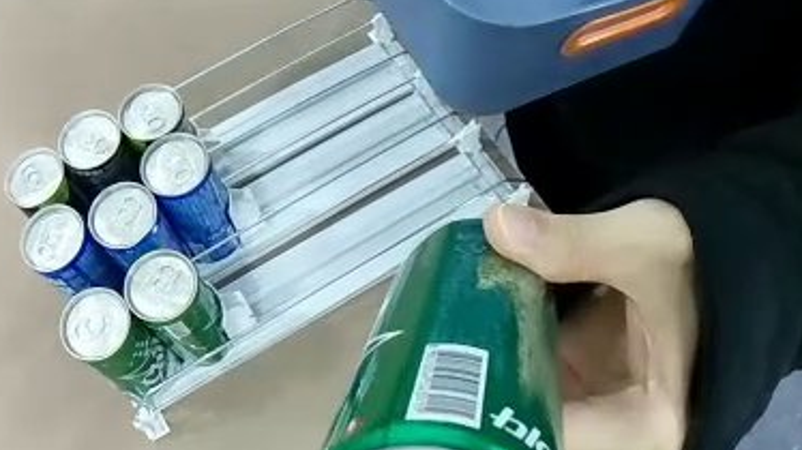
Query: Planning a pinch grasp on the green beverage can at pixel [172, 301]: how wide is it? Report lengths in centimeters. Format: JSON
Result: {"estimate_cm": 4.7}
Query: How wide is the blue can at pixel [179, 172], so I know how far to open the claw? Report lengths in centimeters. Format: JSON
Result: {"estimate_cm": 4.8}
